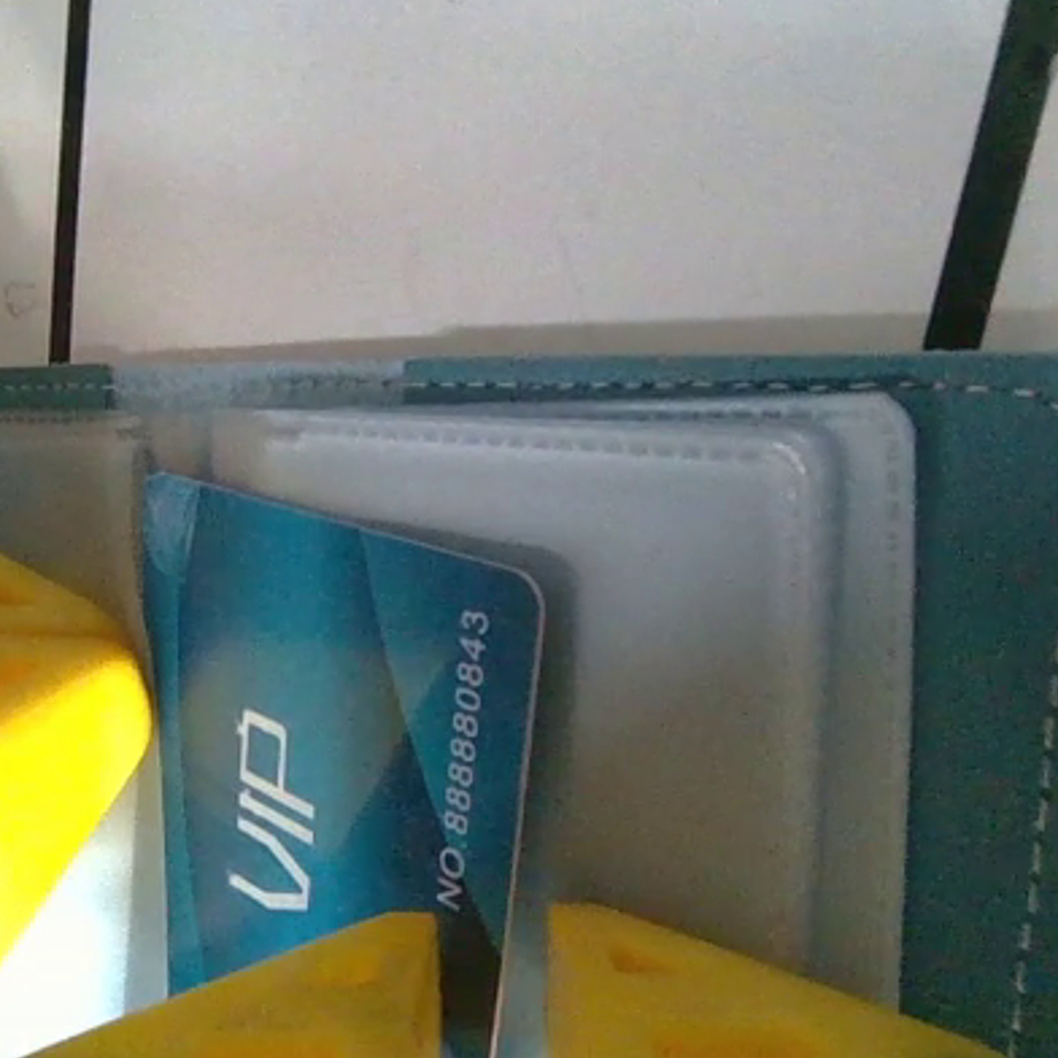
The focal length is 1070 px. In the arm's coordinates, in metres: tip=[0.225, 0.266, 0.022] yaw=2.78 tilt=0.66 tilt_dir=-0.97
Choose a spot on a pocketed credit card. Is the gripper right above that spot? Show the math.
Pocketed credit card: pixel (344, 667)
Where the gripper would land: (491, 964)
Offset right in the picture: about -0.015 m
Offset up in the picture: about 0.025 m
Picture right, in the arm's axes = (cos(yaw), sin(yaw)) = (cos(2.78), sin(2.78)) = (-0.935, 0.354)
Picture up, in the arm's axes = (-sin(yaw), cos(yaw)) = (-0.354, -0.935)
Move = offset right * picture right + offset up * picture up = -0.015 * (-0.935, 0.354) + 0.025 * (-0.354, -0.935) = (0.005, -0.029) m
New position = tip + move = (0.225, 0.266) + (0.005, -0.029) = (0.230, 0.237) m
Length of the move = sqrt(0.005^2 + (-0.029)^2) = 0.029 m
Lined up (within 0.02 m)? 0.029 >= 0.02, so no
